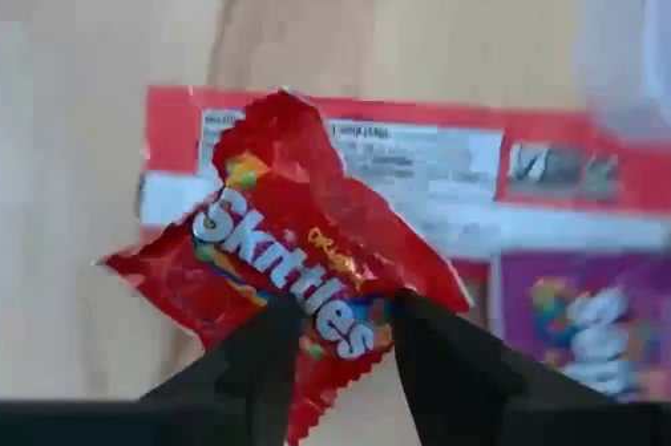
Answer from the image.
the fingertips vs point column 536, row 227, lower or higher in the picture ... Lower.
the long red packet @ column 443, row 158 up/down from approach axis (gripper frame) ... 3.6 cm up.
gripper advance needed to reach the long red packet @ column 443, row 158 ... 2.0 cm.
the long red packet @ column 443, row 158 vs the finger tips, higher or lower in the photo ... Higher.
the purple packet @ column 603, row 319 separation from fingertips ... 6.2 cm.
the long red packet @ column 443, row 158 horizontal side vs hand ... Right.
